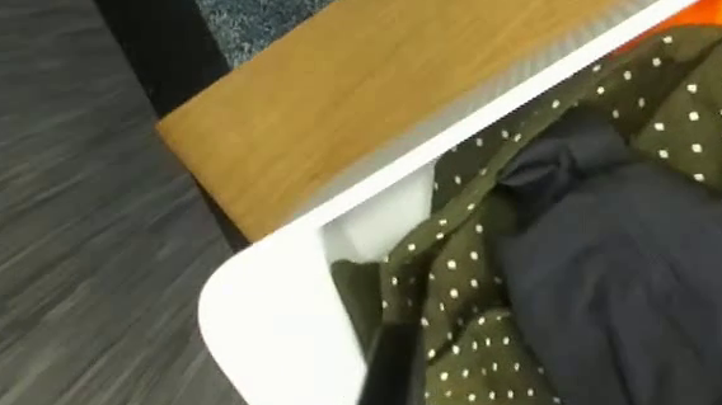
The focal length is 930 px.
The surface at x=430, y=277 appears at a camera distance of 431 millimetres.
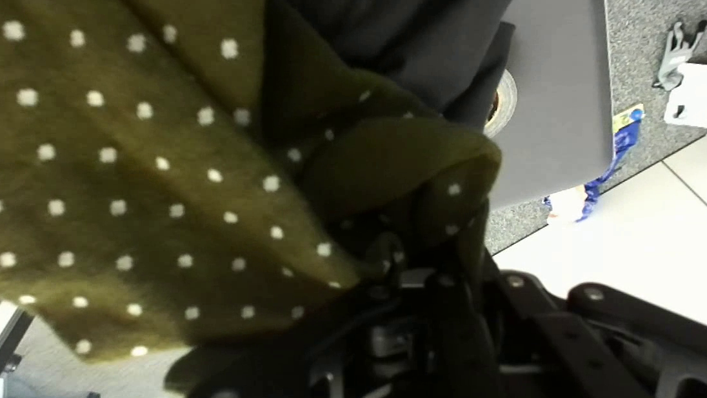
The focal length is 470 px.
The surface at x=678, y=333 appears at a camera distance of 102 millimetres.
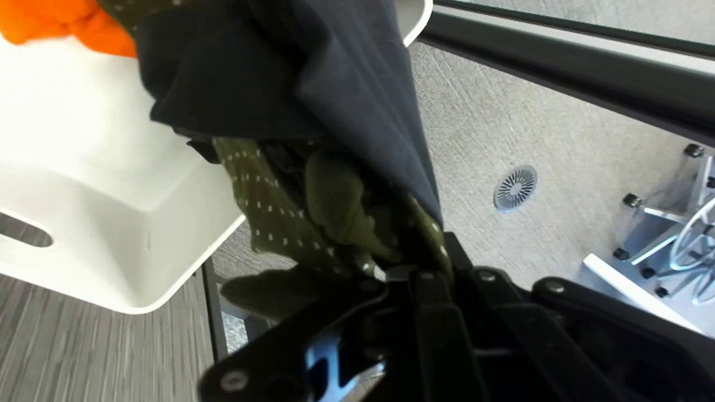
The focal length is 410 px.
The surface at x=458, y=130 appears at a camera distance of 1594 millimetres.
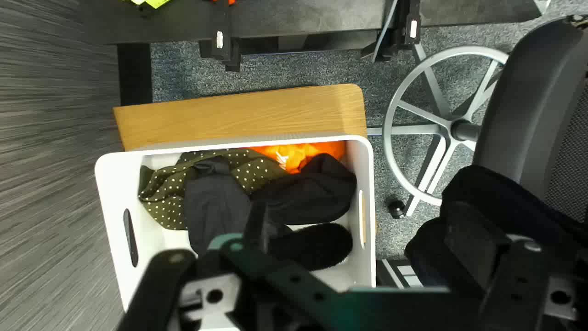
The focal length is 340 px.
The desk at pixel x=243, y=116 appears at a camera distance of 607 millimetres.
